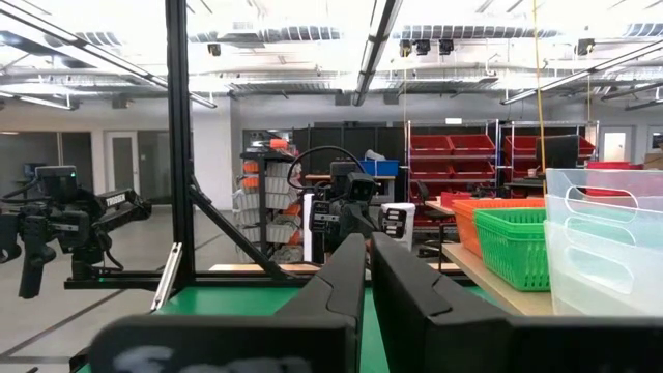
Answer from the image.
The camera's distance to the spot at x=396, y=327 comes out to 0.08 meters.
From the lens, the spot at x=568, y=103 is about 4.67 meters away.
The camera's distance to the spot at x=436, y=141 comes out to 3.76 meters.
The photo places the spot at x=445, y=81 at a depth of 4.46 meters.
Looking through the camera, the spot at x=4, y=84 is about 4.47 meters away.
In this image, the depth of the spot at x=503, y=218 is roughly 0.41 meters.
Measured from the camera, the spot at x=340, y=35 is 3.46 meters away.
